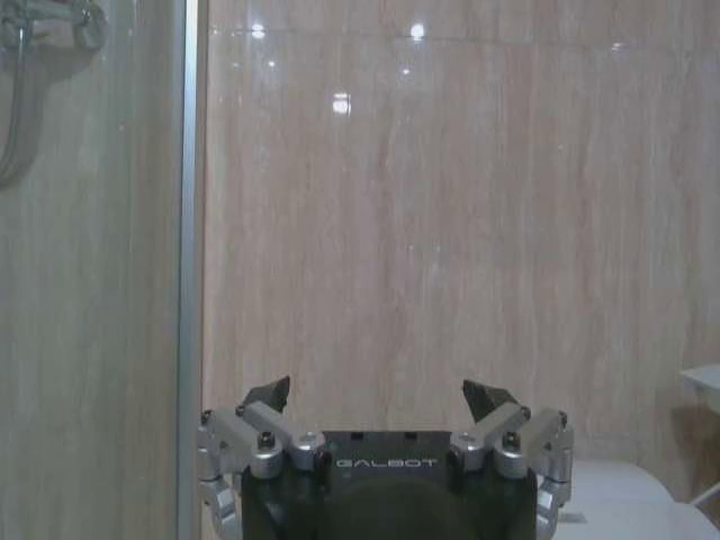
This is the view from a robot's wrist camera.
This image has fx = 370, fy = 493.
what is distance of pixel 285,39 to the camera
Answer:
The depth is 75.4 cm.
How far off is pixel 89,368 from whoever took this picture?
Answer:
68.7 cm, roughly.
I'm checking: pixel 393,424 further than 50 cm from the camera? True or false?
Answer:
True.
